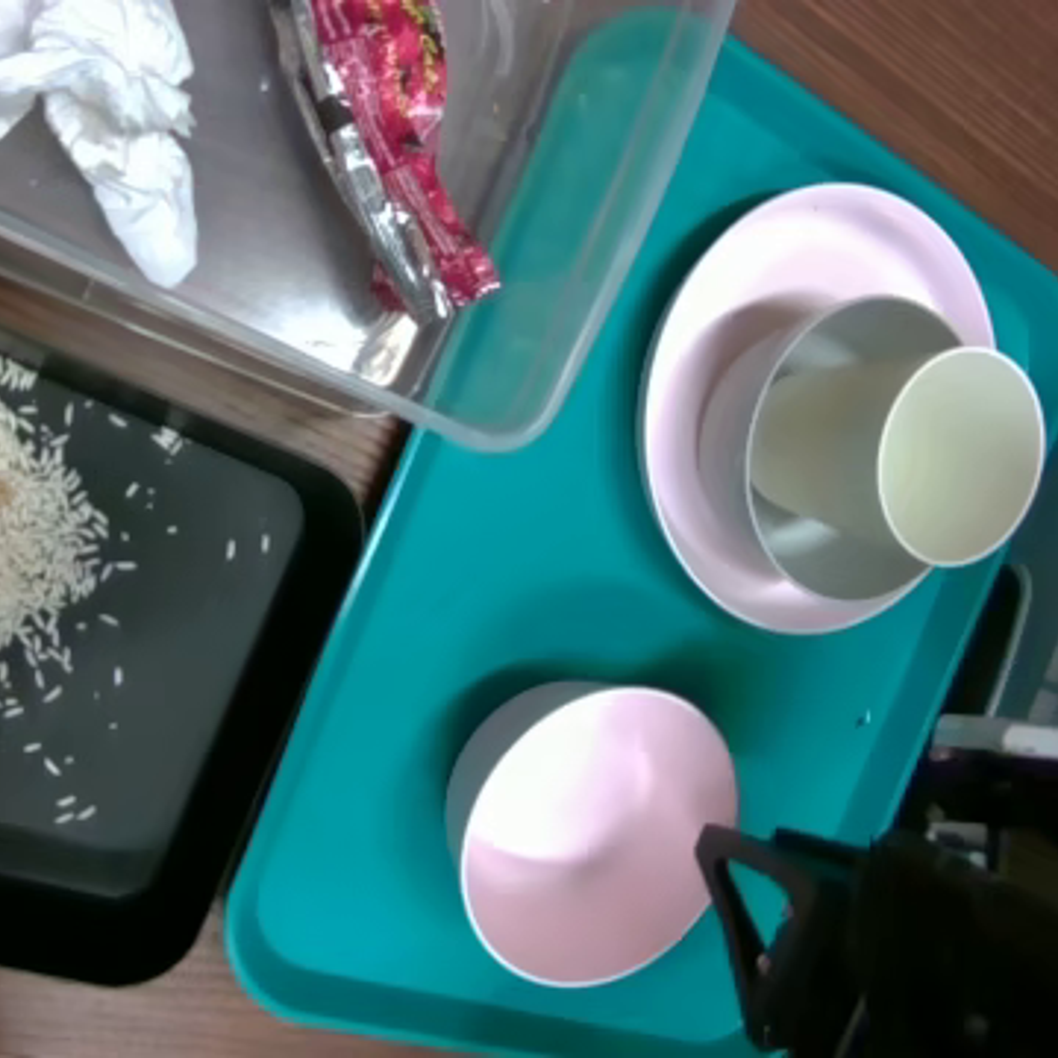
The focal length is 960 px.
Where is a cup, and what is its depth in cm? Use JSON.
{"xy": [900, 439], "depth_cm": 31.8}
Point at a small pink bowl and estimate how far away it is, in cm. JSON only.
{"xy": [592, 774], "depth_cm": 40.1}
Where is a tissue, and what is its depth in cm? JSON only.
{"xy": [89, 57], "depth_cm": 24.6}
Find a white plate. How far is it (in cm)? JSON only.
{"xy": [833, 245], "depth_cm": 39.7}
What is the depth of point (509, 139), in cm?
34.7
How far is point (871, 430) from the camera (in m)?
0.319
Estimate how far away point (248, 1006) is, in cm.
37.2
